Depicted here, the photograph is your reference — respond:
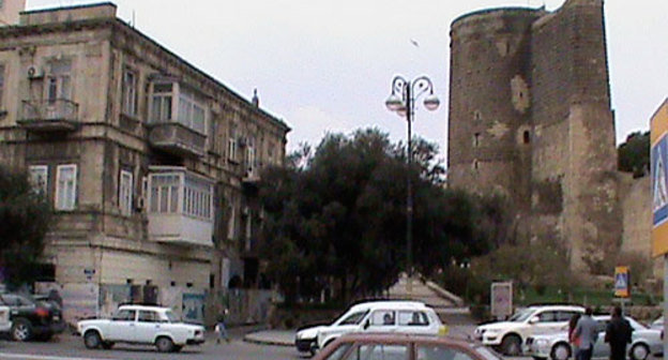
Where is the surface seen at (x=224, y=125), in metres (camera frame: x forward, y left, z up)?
(48.47, 5.69, 2.80)

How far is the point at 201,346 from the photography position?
3197 cm

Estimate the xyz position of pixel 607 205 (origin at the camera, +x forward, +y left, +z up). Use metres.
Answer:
(79.12, -23.14, -2.13)

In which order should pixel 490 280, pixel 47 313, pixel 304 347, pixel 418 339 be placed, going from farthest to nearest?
pixel 490 280 → pixel 47 313 → pixel 304 347 → pixel 418 339

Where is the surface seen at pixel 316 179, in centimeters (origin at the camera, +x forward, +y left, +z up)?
(4338, 82, 2)

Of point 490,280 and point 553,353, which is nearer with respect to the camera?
point 553,353

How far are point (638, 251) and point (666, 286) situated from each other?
6163 centimetres

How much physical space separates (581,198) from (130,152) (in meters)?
50.3

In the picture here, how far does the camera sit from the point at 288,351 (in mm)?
30578

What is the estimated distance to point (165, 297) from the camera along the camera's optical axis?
4006 cm

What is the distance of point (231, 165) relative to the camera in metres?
49.3

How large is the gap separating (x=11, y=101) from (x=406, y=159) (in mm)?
17517

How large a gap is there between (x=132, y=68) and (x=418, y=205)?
13.9m

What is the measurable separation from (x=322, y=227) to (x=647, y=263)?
137 ft

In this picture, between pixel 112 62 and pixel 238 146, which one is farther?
pixel 238 146

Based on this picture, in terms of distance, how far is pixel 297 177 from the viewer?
4431 centimetres

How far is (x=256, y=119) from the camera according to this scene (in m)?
53.7

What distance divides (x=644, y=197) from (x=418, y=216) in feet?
139

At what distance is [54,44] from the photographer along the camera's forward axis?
126ft

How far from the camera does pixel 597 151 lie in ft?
258

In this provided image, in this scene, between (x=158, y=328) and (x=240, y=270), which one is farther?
(x=240, y=270)

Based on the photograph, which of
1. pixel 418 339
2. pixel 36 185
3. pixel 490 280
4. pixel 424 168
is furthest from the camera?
pixel 490 280

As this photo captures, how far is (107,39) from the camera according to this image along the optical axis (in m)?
37.5
